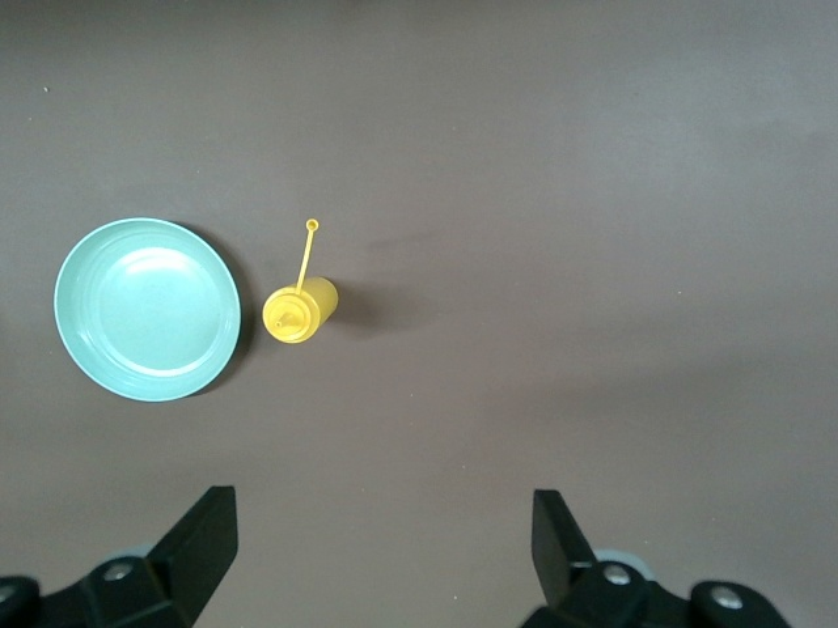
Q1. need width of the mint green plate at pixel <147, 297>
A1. About 19.6cm.

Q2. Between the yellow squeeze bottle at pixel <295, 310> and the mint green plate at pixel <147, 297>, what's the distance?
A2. About 24.2cm.

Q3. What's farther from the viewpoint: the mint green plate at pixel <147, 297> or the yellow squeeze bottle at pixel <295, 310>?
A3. The mint green plate.

